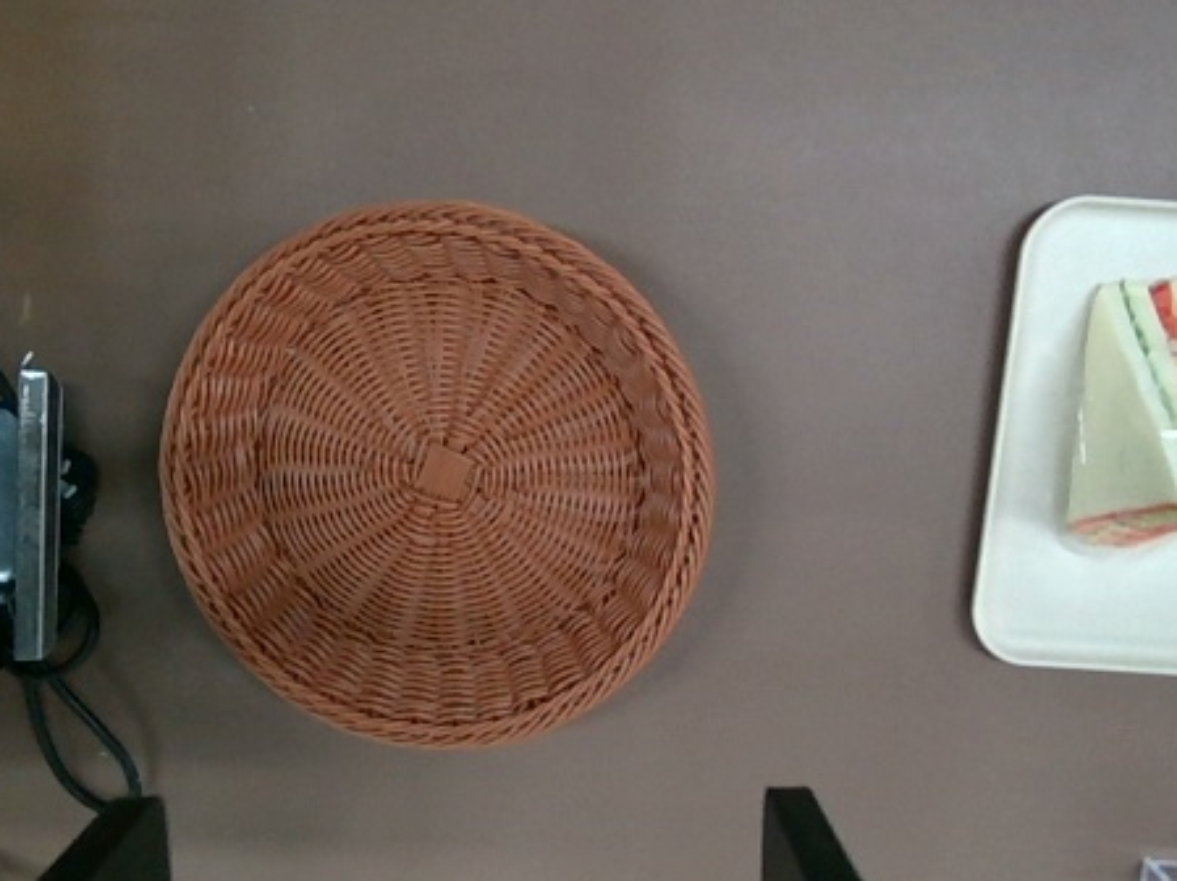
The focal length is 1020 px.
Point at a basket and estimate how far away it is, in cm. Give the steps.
Pixel: (439, 470)
Opposite edges: (161, 474), (711, 474)
Size in the image = 711 - 161 = 550 px
Actual size ≈ 29.2 cm
Distance from the camera = focal length · actual size / size in the image = 1020 · 29.2 / 550 = 54.2 cm
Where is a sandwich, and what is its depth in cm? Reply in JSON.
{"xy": [1159, 462], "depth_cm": 49.9}
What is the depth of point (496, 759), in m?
0.626
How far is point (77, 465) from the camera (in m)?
0.581
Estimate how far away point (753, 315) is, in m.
0.569
